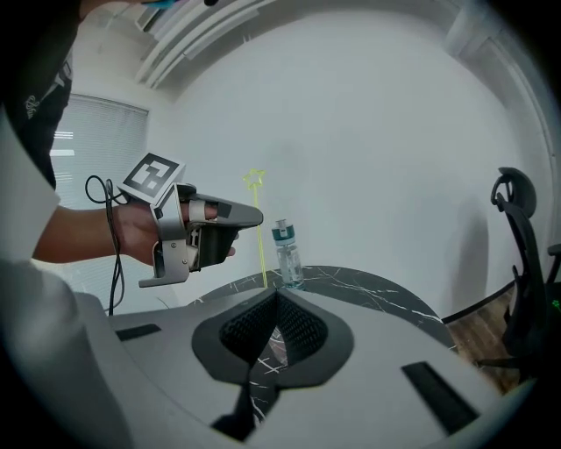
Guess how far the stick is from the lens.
76.9 cm.
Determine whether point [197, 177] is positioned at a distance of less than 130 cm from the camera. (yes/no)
Yes.
